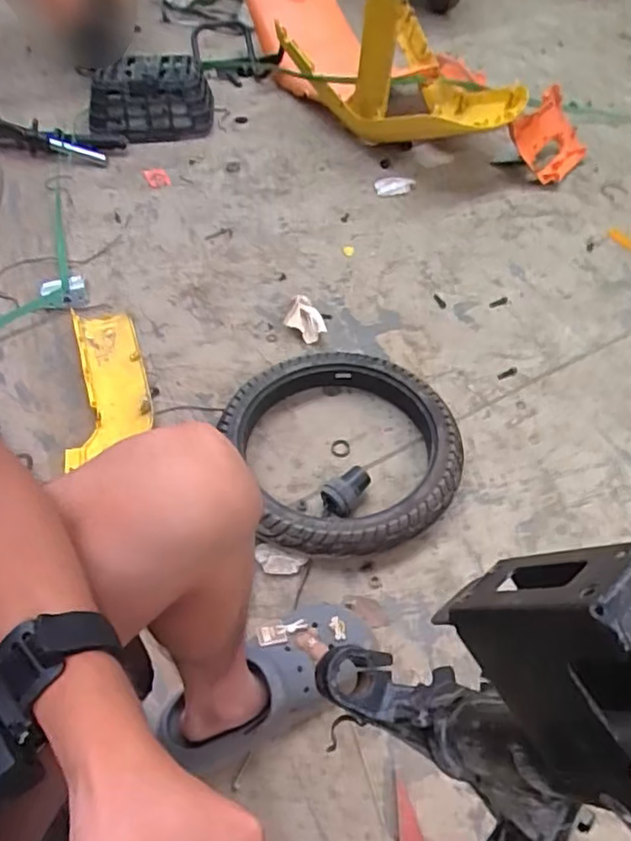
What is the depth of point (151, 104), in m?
1.353
